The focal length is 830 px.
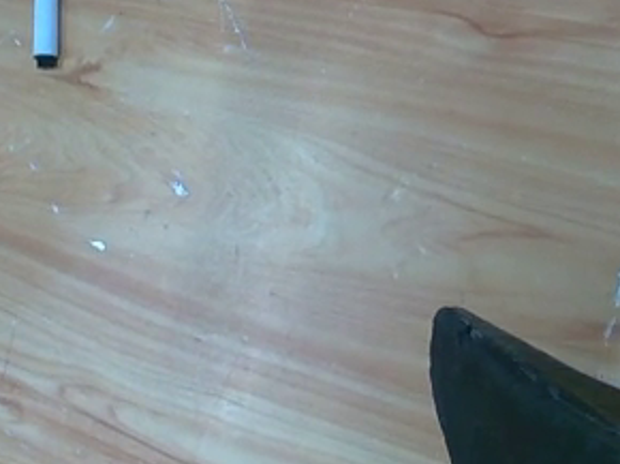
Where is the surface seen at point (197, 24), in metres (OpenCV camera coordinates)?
(-0.044, -0.080, 0.319)

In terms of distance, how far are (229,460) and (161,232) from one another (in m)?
0.091

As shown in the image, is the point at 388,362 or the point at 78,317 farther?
the point at 78,317

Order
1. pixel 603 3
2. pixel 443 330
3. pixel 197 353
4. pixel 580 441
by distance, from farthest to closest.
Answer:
pixel 197 353, pixel 603 3, pixel 443 330, pixel 580 441

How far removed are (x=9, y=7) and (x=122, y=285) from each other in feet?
0.434

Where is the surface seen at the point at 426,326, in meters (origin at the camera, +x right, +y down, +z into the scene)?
(0.039, 0.032, 0.294)

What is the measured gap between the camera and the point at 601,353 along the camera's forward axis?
278mm

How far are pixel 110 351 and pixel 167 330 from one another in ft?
0.092

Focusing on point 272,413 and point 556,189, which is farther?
point 272,413

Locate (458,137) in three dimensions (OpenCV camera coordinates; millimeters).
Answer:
(49, -32, 291)

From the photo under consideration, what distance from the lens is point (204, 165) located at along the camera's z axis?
1.042 ft

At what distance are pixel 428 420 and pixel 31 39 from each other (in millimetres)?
221

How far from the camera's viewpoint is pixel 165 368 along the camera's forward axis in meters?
0.323

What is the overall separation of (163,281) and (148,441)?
64 millimetres

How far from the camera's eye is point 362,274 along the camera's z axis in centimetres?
30.0

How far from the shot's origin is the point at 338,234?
0.303 m

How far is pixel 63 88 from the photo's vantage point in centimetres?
33.6

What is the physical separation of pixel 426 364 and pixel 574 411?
19.4 cm

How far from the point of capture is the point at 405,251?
0.972 ft

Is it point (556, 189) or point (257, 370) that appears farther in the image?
point (257, 370)

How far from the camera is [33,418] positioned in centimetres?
34.1

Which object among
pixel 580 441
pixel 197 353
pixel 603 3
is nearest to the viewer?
pixel 580 441

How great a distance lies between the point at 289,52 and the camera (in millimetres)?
308
